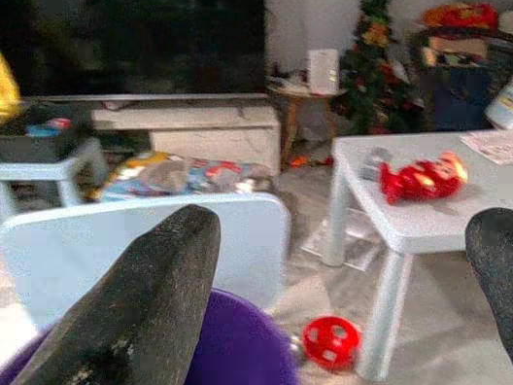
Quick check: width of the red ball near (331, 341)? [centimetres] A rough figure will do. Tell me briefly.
The true width of the red ball near (331, 341) is 15 centimetres.
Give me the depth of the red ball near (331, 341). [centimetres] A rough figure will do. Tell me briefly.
The camera is separated from the red ball near (331, 341) by 107 centimetres.
